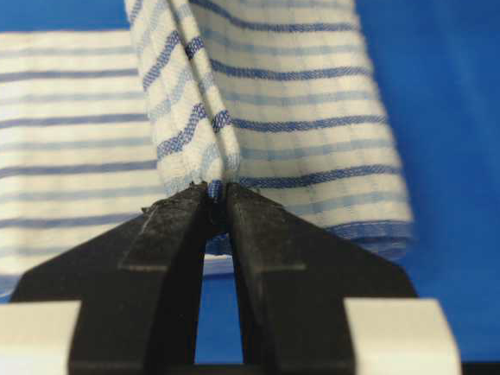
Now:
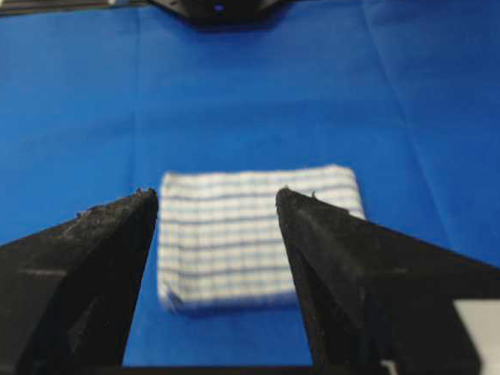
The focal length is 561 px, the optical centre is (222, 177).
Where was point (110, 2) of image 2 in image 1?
out of view
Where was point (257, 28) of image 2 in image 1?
out of view
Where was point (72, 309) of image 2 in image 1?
on the gripper
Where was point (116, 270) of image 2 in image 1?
on the gripper
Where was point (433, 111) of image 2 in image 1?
out of view
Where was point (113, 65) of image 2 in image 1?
out of view
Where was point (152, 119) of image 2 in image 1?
out of view
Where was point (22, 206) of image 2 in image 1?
out of view
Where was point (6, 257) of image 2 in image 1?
on the gripper
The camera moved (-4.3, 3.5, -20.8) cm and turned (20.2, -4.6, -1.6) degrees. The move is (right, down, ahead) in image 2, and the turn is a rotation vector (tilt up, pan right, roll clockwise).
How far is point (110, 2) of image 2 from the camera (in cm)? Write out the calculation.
In image 1: out of view, so can't triangulate
Estimated depth: about 73.8 cm
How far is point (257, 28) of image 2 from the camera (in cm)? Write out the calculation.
In image 1: out of view, so can't triangulate
Estimated depth: about 70.3 cm
